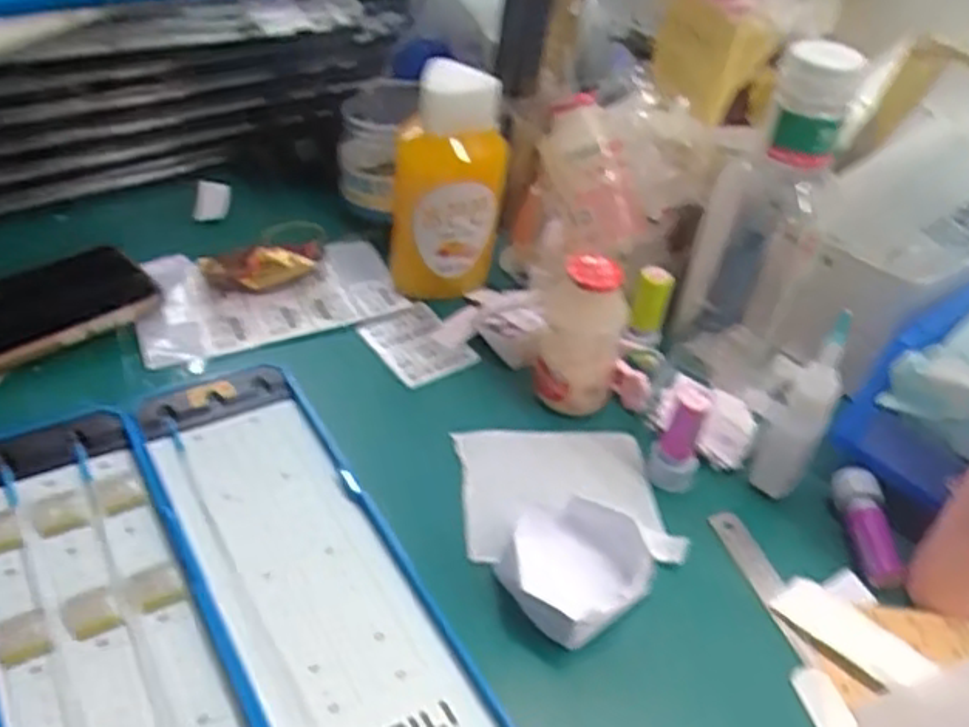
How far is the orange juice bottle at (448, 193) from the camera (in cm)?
57.9
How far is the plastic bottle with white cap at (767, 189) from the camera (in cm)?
52.3
